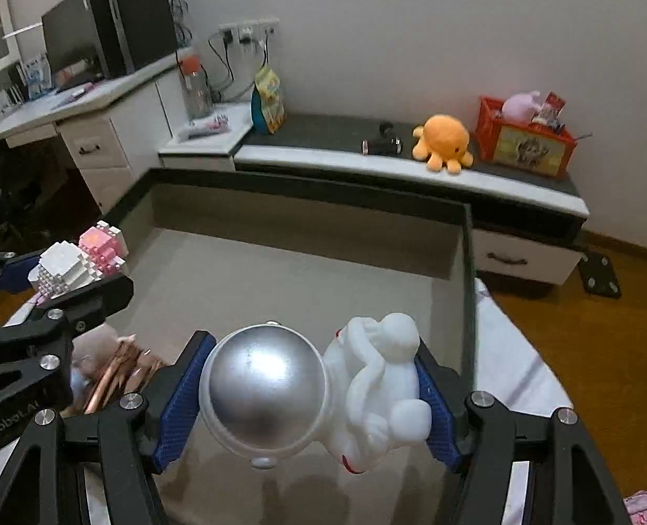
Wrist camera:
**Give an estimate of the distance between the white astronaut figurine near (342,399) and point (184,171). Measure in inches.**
9.5in

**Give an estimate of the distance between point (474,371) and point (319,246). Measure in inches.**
6.2in

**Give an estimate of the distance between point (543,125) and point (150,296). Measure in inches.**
45.5in

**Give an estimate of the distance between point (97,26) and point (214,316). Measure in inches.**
44.5in

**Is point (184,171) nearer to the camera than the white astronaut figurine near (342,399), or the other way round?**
The white astronaut figurine near (342,399)

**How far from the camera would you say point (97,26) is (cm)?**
64.1cm

